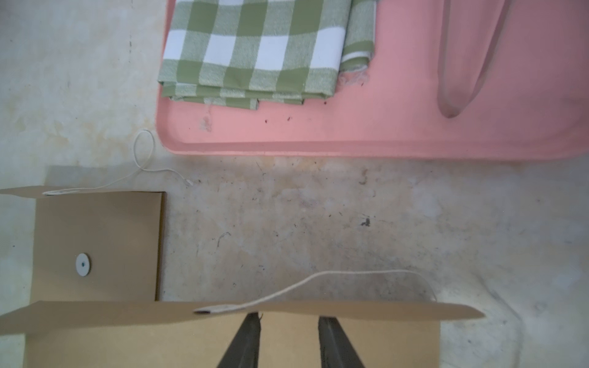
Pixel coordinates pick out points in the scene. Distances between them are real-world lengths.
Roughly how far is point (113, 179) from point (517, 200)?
1.148 feet

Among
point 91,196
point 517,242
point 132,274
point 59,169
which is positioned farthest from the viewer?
point 59,169

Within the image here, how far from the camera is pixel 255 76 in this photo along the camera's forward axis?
6.25 inches

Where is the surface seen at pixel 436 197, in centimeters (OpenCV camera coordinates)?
(8.9, 0.1, 12.6)

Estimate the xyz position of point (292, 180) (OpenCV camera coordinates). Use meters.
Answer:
(0.001, -0.010, 0.159)

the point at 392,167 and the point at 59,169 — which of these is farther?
the point at 59,169

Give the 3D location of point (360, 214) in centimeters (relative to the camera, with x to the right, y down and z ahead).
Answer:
(4.7, 1.2, 14.1)

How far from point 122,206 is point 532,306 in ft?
1.105

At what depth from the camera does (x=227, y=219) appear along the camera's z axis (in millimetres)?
179

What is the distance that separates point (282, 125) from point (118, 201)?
0.206 metres

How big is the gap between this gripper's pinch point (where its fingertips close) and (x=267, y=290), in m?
0.071

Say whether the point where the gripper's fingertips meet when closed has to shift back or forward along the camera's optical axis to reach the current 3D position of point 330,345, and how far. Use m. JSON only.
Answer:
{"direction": "back", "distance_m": 0.025}

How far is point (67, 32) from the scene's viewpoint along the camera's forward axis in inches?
11.31

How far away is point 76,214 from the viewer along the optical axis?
258 mm

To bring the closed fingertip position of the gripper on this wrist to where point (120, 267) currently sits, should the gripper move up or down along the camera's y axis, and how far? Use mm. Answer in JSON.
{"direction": "down", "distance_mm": 23}

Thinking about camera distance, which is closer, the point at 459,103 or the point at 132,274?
the point at 459,103

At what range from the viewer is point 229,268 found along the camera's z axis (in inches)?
6.90

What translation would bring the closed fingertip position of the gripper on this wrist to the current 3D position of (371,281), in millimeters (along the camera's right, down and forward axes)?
(52, 3, 41)

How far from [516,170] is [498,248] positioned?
0.041 metres

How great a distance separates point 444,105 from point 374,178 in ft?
0.185

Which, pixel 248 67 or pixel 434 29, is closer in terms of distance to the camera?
pixel 434 29

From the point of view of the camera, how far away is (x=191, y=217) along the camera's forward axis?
19.3 cm

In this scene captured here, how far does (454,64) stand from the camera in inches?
4.86

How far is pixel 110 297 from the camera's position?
228 millimetres

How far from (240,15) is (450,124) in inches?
6.69

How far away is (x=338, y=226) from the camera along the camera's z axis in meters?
0.145

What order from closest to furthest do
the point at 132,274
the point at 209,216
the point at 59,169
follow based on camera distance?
the point at 209,216 → the point at 132,274 → the point at 59,169
